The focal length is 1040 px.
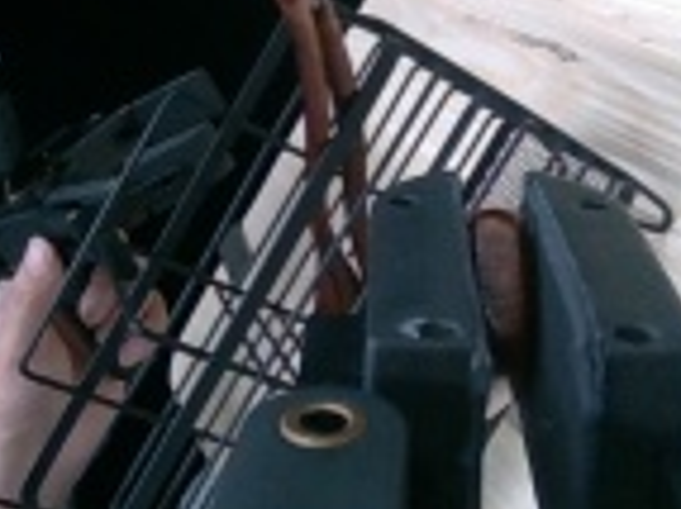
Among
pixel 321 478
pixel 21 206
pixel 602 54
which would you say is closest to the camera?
pixel 321 478

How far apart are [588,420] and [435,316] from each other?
0.014 meters

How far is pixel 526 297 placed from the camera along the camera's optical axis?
10.5cm

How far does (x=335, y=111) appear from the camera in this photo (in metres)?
0.276

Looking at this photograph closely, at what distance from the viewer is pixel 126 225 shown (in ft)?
1.420

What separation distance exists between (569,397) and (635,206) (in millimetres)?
292

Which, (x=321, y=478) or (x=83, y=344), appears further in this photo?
(x=83, y=344)

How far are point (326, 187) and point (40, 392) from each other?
0.239 metres

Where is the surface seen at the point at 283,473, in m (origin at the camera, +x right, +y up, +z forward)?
(-0.004, -0.014, 0.067)

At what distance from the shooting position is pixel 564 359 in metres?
0.085

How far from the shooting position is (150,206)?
43.4cm

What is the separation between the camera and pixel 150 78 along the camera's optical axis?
1.133m

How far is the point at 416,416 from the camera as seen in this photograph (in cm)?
7.8

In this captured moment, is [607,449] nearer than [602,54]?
Yes

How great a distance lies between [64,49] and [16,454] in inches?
27.69

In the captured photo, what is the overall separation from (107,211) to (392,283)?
1.101 ft

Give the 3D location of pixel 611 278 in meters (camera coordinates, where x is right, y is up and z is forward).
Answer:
(0.022, -0.002, 0.085)

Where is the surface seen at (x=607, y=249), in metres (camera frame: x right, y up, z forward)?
(0.023, 0.000, 0.090)

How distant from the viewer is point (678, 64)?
369mm

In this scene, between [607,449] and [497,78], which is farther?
[497,78]

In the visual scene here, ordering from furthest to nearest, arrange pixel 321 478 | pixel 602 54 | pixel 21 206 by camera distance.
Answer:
pixel 21 206
pixel 602 54
pixel 321 478

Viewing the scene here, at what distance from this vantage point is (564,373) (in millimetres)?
85

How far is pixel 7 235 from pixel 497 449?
0.734ft
